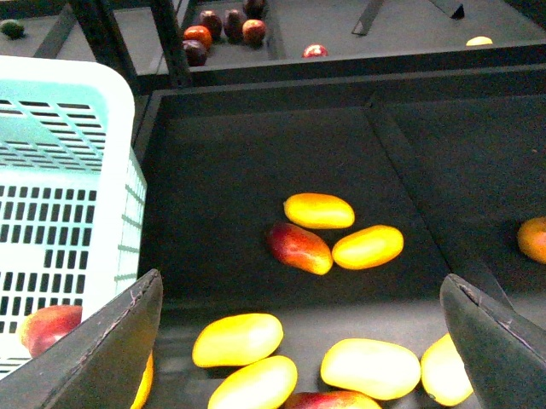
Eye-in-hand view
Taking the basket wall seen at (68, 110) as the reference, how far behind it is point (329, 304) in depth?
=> 20.7 cm.
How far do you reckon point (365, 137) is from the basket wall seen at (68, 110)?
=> 62.4 cm.
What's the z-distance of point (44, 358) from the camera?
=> 6.6 cm.
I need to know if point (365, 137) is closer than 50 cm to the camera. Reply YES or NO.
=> NO.
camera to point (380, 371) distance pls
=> 37.3 cm.
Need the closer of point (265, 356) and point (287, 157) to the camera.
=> Point (265, 356).
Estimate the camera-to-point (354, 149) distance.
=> 74.5 cm.
